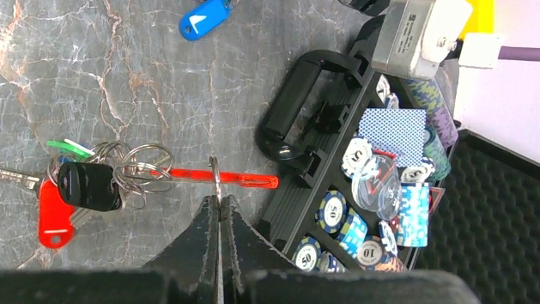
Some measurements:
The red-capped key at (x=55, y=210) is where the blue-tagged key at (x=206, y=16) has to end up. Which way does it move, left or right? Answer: left
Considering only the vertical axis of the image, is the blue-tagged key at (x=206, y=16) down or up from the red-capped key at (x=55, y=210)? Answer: up
